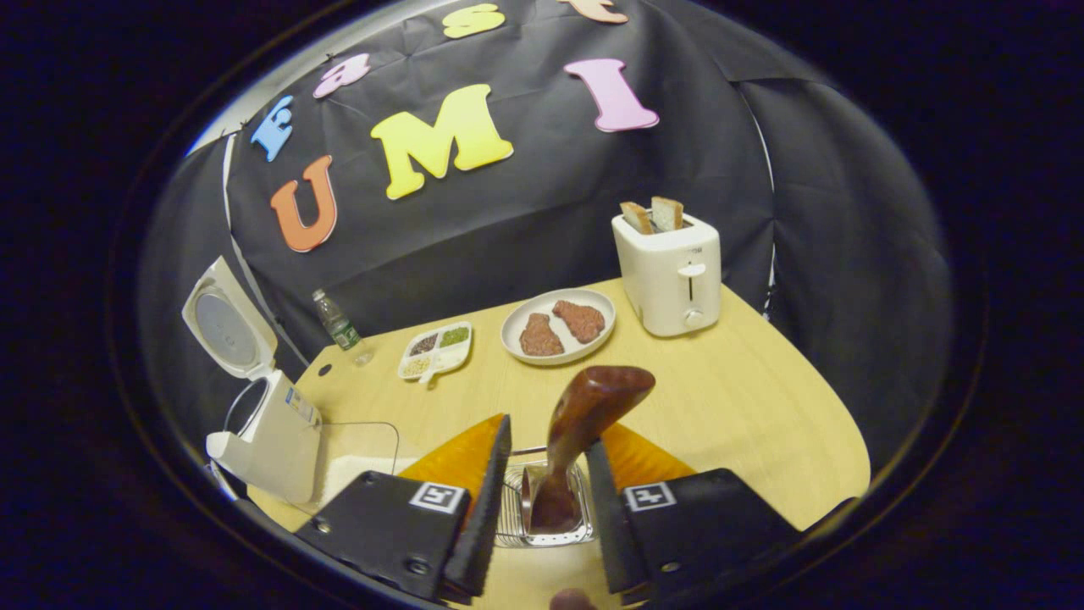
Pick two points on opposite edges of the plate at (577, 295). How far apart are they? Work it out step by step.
Real size ≈ 19.7 cm
Edges: (502, 341), (615, 313)
Apparent size = √((615 - 502)² + (341 - 313)²) = 116 px
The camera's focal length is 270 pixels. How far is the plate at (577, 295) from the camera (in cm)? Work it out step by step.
Distance = focal length · real size / apparent size = 270 · 19.7 / 116 = 45.9 cm
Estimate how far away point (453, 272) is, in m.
0.669
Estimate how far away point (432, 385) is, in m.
0.426
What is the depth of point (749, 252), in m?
0.634
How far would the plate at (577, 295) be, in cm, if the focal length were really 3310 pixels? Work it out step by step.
Distance = focal length · real size / apparent size = 3310 · 19.7 / 116 = 562.1 cm
